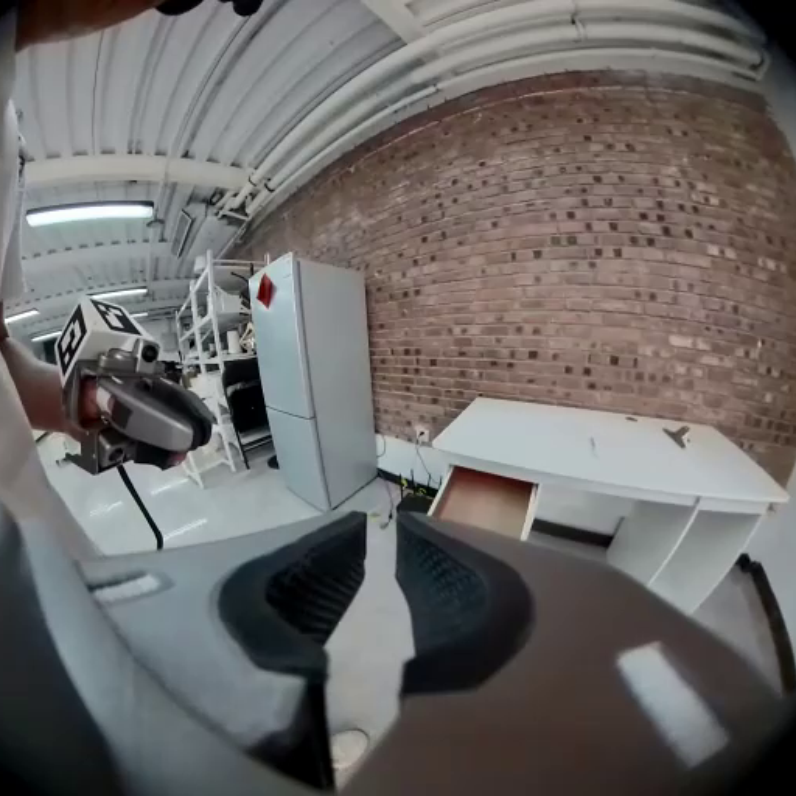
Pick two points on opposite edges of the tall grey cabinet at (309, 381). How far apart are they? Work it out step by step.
Physical size ≈ 71.7 cm
Edge pixels: (261, 385), (370, 378)
Size in the image = √((370 - 261)² + (385 - 378)²) = 109 px
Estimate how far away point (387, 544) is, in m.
1.170
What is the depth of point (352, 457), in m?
1.545
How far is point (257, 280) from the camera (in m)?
1.246
